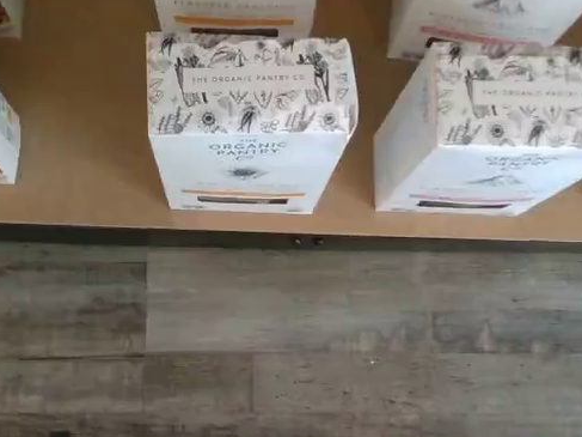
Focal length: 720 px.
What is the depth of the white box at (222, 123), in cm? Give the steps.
Actual size ~ 12.1 cm
Edges: (148, 121), (353, 128)
Size in the image = sqrt((353 - 148)**2 + (128 - 121)**2) = 205 px
Distance = focal length * actual size / size in the image = 720 * 12.1 / 205 = 42.5 cm
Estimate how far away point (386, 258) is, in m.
0.674
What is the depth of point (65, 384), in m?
0.643
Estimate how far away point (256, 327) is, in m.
0.658
